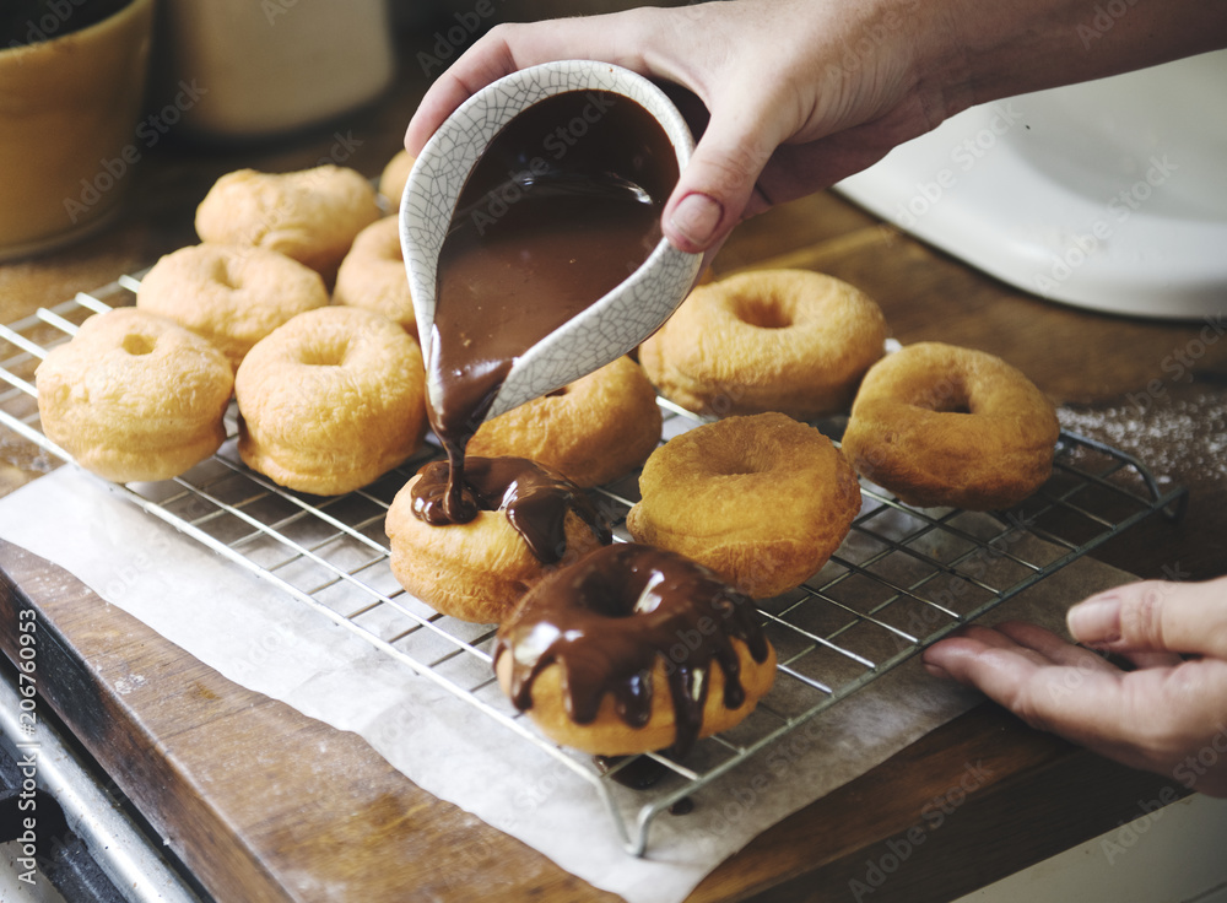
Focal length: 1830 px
The longest side of the plain doughnut near (767,346) is approximately eight centimetres.
Checking the doughnut near (634,653) against the plain doughnut near (767,346), the farther from the camera turns out to be the plain doughnut.
The image puts the cream ceramic container near (447,188) at a depth of fifty-four centimetres.
